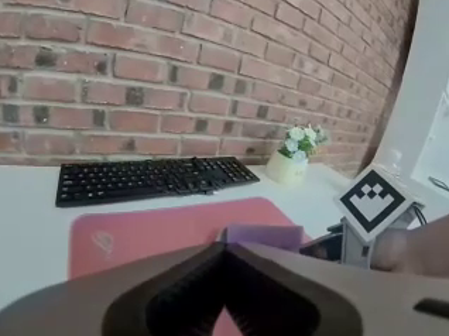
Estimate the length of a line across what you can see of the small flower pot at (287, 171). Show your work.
Real span: about 11.4 cm
Opposite edges: (268, 165), (305, 174)
Apparent span = sqrt((305 - 268)^2 + (174 - 165)^2) = 38 px
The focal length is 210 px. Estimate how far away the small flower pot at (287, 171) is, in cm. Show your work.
Depth = focal length * real span / apparent span = 210 * 11.4 / 38 = 63.0 cm
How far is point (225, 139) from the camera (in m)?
0.616
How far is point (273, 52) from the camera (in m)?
0.580
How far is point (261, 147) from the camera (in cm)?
70.7
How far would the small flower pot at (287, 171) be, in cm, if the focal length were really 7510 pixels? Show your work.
Depth = focal length * real span / apparent span = 7510 * 11.4 / 38 = 2253.0 cm
